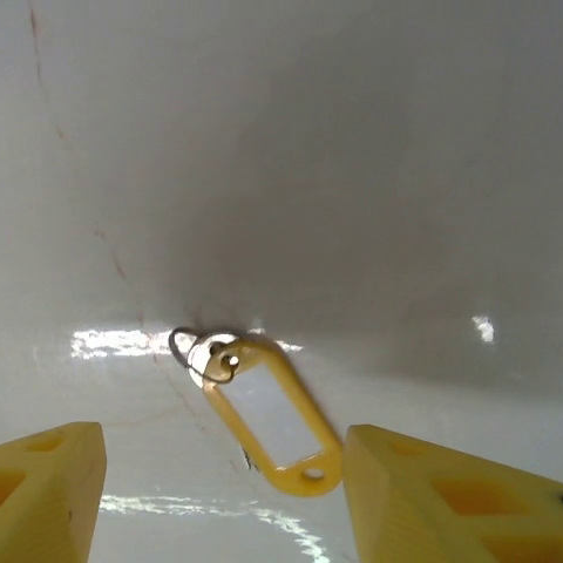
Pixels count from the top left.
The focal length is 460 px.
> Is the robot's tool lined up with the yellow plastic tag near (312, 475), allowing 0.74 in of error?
no
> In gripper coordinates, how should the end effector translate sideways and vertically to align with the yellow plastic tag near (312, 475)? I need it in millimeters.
right 23 mm / down 27 mm
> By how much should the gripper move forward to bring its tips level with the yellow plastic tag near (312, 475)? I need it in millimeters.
about 16 mm
